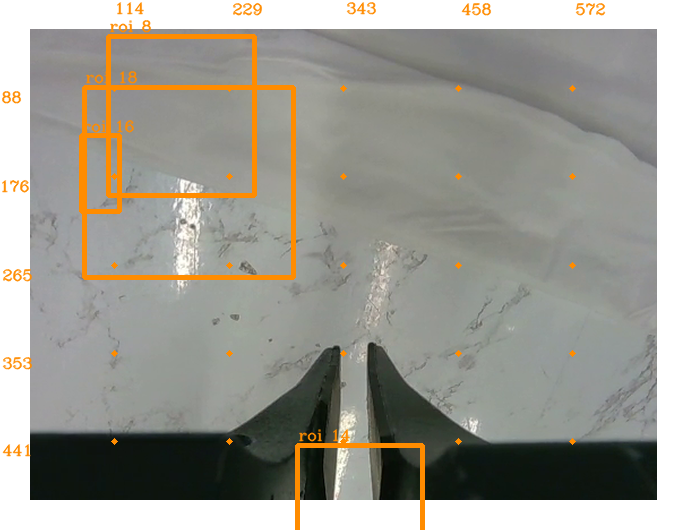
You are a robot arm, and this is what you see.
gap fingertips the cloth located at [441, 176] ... 5.9 inches.
